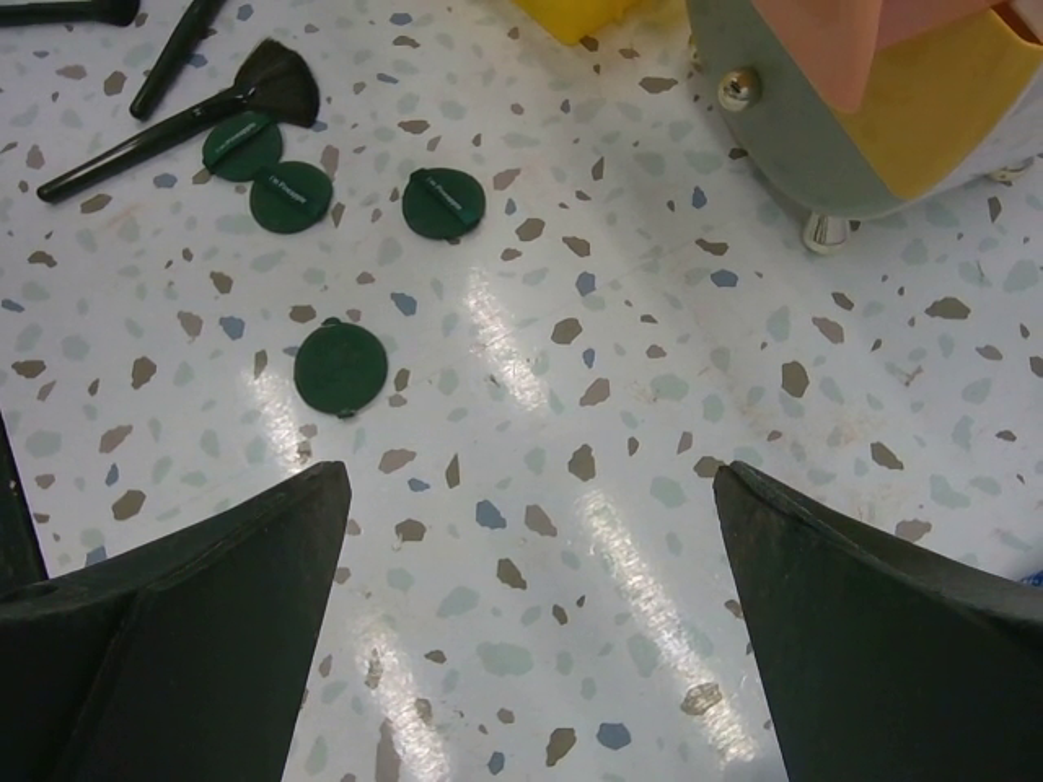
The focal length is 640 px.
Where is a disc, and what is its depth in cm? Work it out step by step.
Location: (343, 367)
Endpoints: (306, 402), (374, 334)
Apparent size = √((374 - 306)² + (402 - 334)²) = 96 px
Real size ≈ 5.4 cm
Distance from the camera = focal length · real size / apparent size = 640 · 5.4 / 96 = 36.0 cm
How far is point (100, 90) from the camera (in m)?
0.438
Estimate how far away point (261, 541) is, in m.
0.104
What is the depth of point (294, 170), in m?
0.405
